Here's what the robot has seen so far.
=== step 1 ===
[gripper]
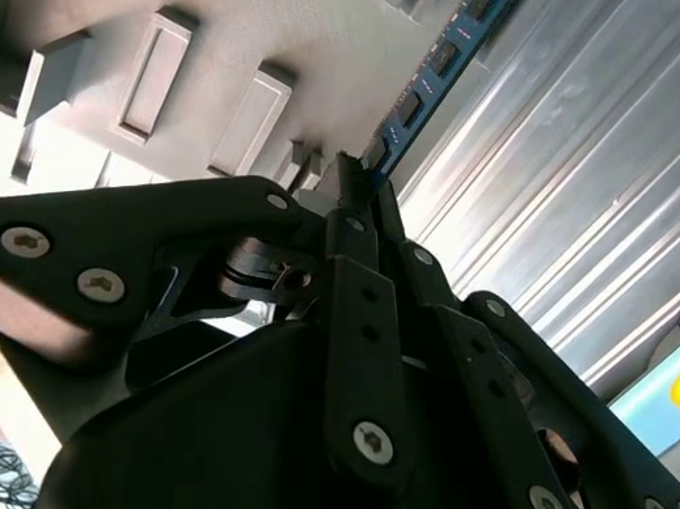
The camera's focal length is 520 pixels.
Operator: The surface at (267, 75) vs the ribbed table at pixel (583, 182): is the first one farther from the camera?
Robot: No
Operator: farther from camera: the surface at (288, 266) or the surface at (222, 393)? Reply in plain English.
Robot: The surface at (288, 266) is the farther one.
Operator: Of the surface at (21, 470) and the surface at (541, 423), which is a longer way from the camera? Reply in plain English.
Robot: I'd go with the surface at (21, 470).
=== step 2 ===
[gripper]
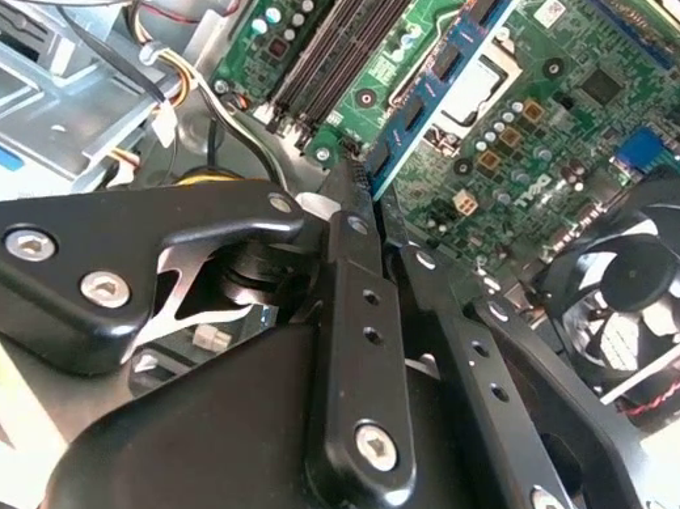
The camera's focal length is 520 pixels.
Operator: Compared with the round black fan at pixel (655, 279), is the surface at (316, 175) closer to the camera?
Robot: No
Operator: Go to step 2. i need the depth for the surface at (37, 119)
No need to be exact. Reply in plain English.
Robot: About 18 cm.
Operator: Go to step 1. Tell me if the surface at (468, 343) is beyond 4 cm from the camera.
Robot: Yes
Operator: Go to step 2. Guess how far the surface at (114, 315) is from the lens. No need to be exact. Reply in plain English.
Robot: Close to 7 cm.
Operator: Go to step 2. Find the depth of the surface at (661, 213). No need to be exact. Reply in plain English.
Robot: Somewhere near 26 cm.
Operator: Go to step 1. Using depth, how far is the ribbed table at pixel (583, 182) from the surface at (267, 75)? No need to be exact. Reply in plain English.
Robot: Around 17 cm.
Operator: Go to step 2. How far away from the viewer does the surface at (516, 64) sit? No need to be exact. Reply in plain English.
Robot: The surface at (516, 64) sits about 28 cm away.
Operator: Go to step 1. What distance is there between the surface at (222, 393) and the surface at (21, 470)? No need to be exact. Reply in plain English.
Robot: Roughly 184 cm in a straight line.
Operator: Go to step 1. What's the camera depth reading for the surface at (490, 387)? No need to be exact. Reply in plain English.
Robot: Close to 9 cm.
